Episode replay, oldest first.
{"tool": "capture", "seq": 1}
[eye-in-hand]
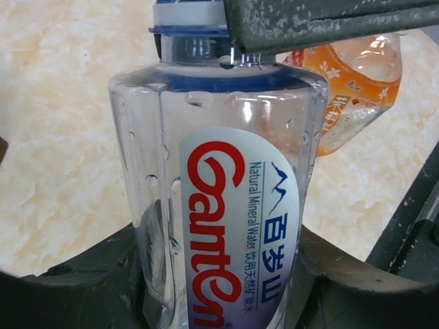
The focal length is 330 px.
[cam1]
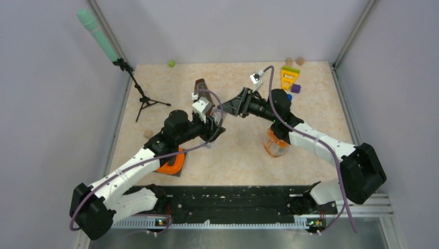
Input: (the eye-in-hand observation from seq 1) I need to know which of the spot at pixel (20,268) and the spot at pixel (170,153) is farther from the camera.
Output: spot at pixel (20,268)
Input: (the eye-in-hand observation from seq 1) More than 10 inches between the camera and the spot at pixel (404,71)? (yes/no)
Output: yes
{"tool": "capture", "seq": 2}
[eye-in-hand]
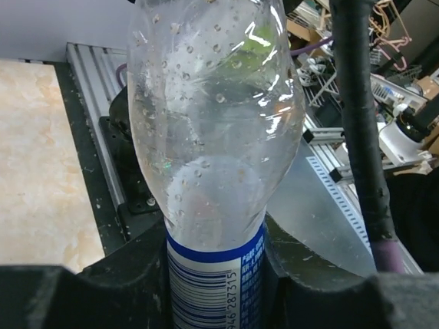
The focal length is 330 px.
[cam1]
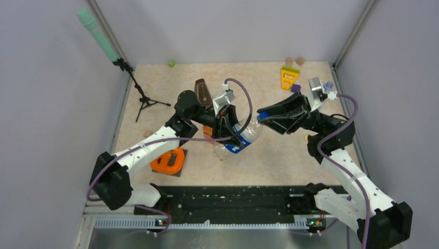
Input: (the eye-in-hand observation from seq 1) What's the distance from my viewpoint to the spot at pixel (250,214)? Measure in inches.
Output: 2.8
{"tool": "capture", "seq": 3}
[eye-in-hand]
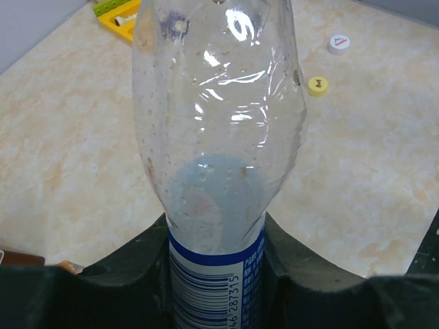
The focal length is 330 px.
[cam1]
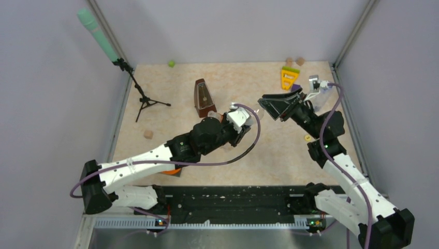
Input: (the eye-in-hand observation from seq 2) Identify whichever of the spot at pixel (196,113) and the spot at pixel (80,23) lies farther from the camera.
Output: spot at pixel (80,23)
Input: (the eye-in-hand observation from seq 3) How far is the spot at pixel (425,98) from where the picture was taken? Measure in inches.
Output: 18.6
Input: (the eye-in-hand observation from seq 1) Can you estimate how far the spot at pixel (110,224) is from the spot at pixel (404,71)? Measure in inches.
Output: 20.0
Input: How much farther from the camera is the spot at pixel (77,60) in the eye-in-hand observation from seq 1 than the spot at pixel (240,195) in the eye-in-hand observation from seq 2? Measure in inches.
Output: 12.1
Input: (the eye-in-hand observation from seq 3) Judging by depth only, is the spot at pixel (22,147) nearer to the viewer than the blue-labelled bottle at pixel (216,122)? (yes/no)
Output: no
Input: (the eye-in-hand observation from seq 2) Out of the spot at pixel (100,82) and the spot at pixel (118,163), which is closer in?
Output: spot at pixel (118,163)
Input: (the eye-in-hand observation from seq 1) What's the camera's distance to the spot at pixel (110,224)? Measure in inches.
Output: 13.0
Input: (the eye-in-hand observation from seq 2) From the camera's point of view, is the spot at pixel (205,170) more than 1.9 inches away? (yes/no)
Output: yes
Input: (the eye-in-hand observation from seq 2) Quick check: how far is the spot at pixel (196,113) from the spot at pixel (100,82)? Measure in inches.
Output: 25.0
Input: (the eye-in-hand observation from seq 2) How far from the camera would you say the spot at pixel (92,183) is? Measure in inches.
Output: 20.1
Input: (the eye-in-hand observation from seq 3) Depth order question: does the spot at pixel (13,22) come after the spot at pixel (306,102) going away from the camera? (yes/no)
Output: yes
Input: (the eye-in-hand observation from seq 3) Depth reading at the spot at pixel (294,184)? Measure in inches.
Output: 17.1
